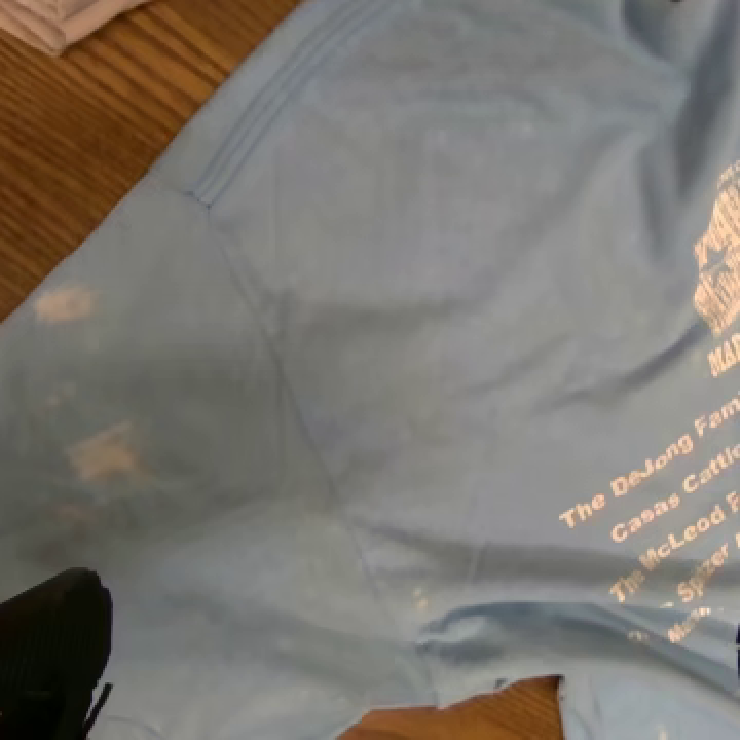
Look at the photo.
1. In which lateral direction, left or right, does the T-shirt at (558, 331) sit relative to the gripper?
Easy: right.
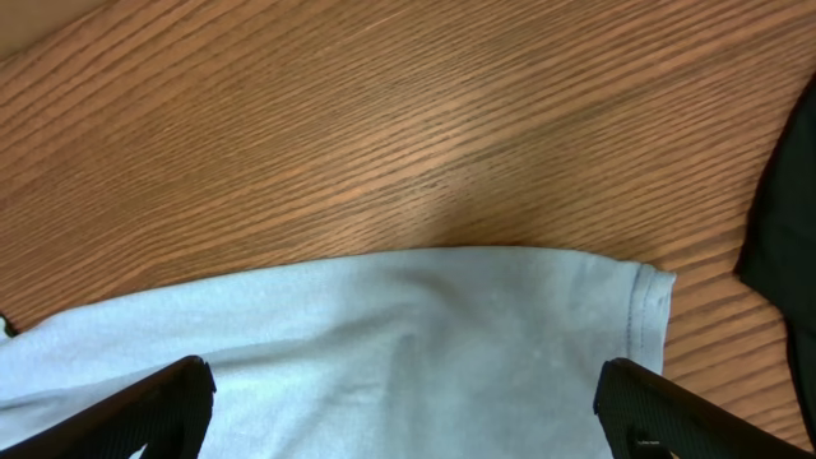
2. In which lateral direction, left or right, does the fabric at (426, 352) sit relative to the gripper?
Easy: right.
